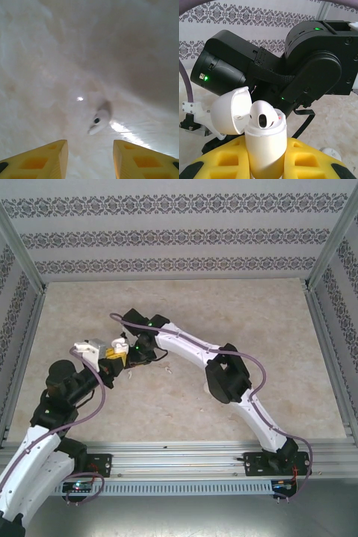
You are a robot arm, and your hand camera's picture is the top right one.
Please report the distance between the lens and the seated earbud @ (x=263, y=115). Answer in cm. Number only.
6.9
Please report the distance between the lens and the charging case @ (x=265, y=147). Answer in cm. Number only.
6.7
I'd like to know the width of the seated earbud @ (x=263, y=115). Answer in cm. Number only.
1.2
